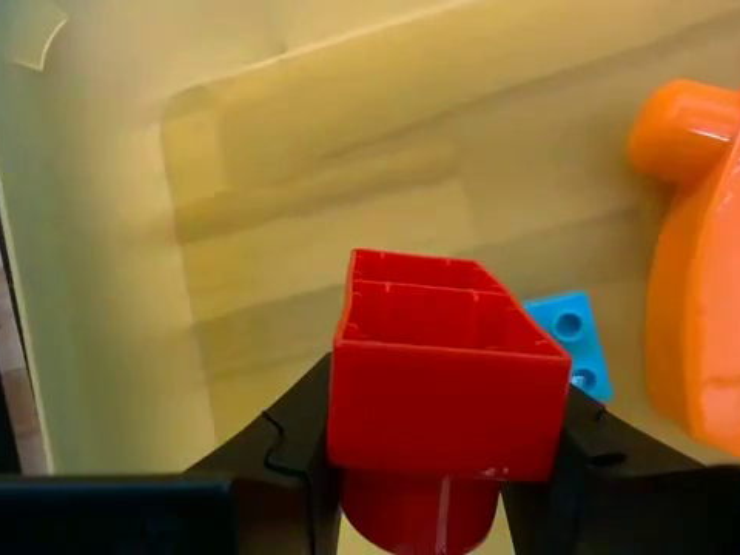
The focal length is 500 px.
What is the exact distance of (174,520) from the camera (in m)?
0.04

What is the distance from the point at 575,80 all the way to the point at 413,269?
97 millimetres

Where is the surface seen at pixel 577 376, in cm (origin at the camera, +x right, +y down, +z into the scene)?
(6.0, 2.9, 14.4)

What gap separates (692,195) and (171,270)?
0.18m

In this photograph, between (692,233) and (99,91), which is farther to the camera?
(99,91)

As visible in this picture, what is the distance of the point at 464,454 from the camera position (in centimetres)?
7.2

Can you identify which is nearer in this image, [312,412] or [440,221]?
[312,412]

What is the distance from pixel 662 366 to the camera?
0.15m

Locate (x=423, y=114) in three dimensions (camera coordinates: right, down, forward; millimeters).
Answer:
(18, -56, 174)

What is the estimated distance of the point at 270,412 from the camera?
7.5 centimetres

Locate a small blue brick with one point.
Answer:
[571, 339]

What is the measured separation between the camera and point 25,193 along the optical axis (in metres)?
0.21

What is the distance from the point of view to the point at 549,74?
16.5 cm

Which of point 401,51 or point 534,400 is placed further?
point 401,51

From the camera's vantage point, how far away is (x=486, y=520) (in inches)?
3.14

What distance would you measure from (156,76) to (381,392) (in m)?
0.18

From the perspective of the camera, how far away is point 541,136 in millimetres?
166

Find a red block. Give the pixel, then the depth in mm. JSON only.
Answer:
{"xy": [443, 387], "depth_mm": 70}

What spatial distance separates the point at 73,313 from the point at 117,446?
0.06m
